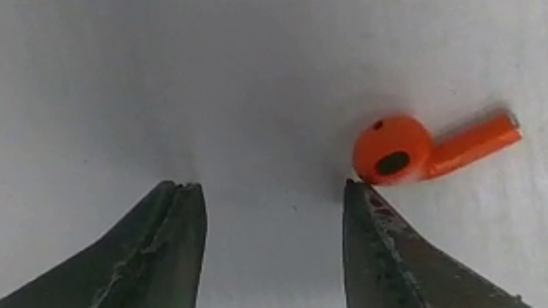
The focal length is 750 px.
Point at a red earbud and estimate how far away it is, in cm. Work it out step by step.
Location: (394, 151)
Opposite edges: (354, 150), (504, 147)
Size in pixels = √((504 - 354)² + (150 - 147)²) = 150 px
True size ≈ 2.9 cm
Distance = focal length × true size / size in pixels = 750 × 2.9 / 150 = 14.5 cm
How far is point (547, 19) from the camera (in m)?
0.139
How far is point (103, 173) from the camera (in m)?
0.158
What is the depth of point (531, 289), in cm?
15.5
